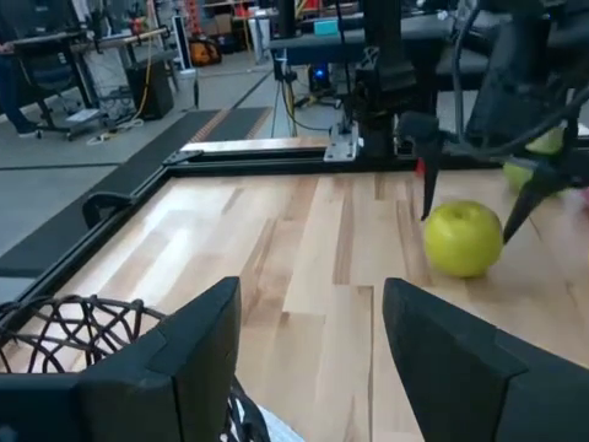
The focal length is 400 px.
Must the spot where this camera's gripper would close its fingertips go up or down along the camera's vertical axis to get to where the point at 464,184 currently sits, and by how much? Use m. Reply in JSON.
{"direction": "up", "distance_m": 0.074}

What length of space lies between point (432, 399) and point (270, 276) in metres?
0.40

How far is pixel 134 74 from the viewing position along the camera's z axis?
163.28 inches

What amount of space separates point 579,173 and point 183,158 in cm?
64.6

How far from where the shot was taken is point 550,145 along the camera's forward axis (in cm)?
36.9

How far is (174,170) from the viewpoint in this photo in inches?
29.63

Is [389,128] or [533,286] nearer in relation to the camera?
[533,286]

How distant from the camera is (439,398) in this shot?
0.08 m

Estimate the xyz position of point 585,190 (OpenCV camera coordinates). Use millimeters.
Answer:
(356, -37, 497)

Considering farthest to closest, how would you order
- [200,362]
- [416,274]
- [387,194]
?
1. [387,194]
2. [416,274]
3. [200,362]

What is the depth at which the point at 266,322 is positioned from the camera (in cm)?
40.7

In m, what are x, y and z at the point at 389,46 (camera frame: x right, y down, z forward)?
(0.131, -0.242, 0.557)

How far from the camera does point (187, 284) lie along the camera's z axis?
1.551 feet

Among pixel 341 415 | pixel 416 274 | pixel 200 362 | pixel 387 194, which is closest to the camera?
pixel 200 362

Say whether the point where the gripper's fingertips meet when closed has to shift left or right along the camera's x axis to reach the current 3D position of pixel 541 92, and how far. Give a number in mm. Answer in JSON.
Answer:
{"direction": "right", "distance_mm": 190}

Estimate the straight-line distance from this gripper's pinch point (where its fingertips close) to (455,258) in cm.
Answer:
34.2

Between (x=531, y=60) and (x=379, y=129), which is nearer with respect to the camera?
(x=531, y=60)

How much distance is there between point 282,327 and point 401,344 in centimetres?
31.6

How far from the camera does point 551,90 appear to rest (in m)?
0.32

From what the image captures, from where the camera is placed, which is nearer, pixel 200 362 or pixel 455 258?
pixel 200 362

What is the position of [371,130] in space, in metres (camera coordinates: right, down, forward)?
(0.119, -0.141, 0.631)

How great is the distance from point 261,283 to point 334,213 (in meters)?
0.18

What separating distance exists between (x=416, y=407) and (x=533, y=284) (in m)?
0.39

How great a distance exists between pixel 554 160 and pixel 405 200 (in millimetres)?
251

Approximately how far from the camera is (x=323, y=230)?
552 millimetres

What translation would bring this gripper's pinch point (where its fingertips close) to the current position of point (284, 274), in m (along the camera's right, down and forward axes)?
(-0.018, 0.043, 0.363)

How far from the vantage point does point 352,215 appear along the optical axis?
580 mm
